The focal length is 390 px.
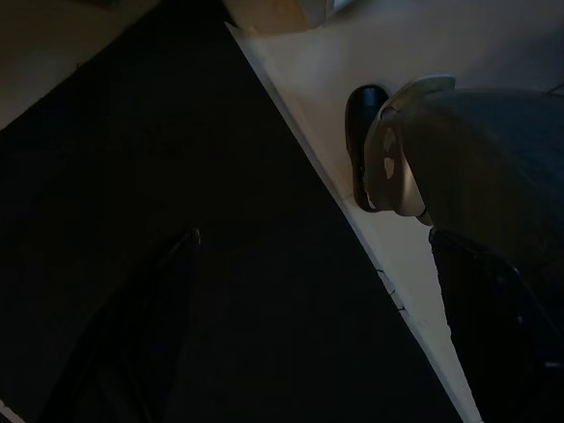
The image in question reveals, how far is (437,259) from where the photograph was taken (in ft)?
0.341

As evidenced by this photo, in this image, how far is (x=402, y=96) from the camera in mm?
272

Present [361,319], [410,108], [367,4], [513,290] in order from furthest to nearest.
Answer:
[361,319]
[367,4]
[410,108]
[513,290]

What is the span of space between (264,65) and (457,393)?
25.11 inches

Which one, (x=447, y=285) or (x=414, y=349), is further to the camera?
(x=414, y=349)

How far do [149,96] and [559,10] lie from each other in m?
0.586

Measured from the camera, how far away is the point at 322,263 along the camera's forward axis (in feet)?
2.050

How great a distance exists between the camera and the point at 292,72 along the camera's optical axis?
56.0 cm

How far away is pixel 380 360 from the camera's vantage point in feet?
2.160

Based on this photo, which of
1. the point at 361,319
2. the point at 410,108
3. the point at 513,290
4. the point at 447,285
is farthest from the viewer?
the point at 361,319

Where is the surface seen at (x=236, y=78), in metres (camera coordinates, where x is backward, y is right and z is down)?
(-0.562, -0.067, -0.194)

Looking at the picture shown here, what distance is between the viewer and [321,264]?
2.052ft

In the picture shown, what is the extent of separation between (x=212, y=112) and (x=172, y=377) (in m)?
0.529

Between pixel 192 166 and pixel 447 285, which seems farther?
pixel 192 166

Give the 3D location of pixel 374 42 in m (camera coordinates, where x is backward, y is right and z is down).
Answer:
(-0.532, 0.129, -0.237)

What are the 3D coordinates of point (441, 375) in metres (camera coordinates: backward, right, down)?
(-0.660, 0.277, 0.283)

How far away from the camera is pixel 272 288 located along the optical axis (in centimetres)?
64.2

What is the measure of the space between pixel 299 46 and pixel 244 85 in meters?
0.096

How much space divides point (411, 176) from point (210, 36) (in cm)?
42.7

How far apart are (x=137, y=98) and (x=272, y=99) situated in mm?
204

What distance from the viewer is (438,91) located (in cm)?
23.6

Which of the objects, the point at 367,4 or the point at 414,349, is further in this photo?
the point at 414,349

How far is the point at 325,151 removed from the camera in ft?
1.955
